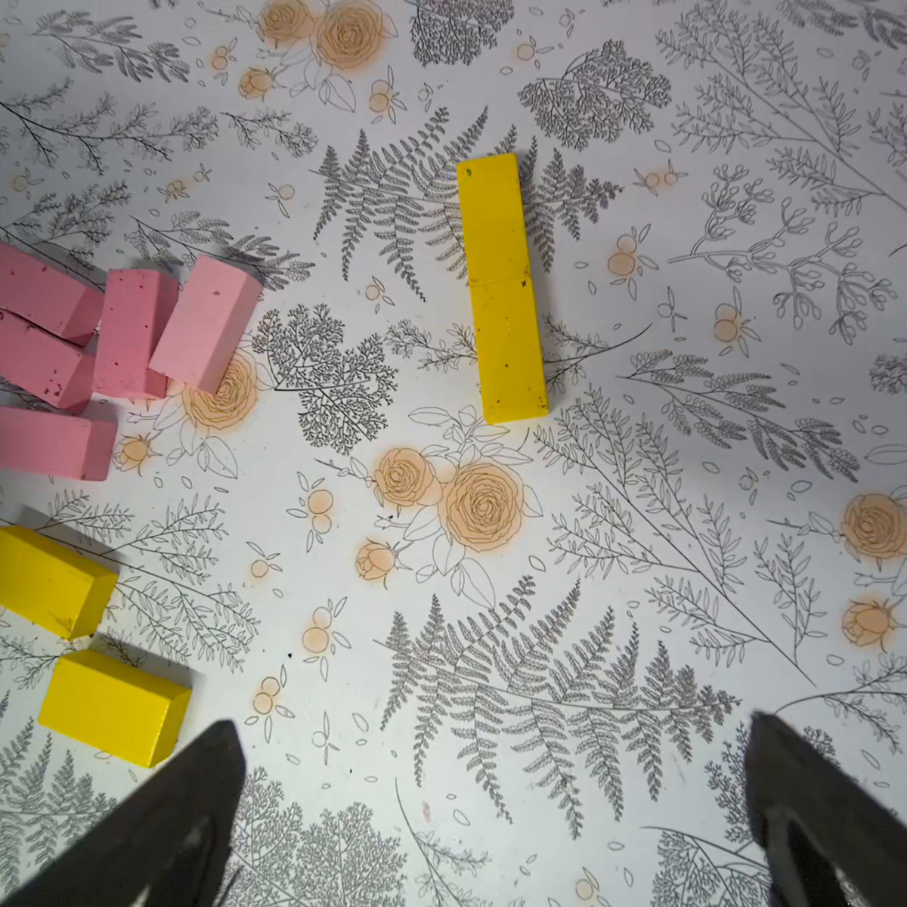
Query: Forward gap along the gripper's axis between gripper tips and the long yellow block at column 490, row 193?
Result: 21.3 cm
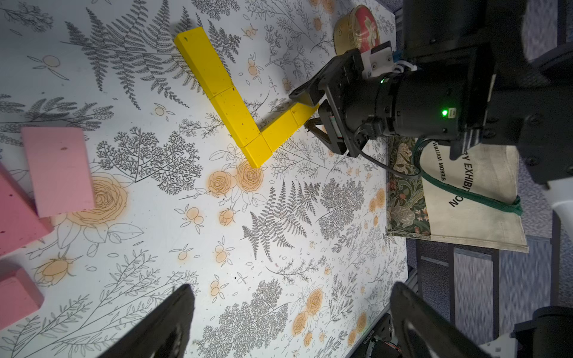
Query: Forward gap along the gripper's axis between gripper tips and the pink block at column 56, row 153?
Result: 7.5 cm
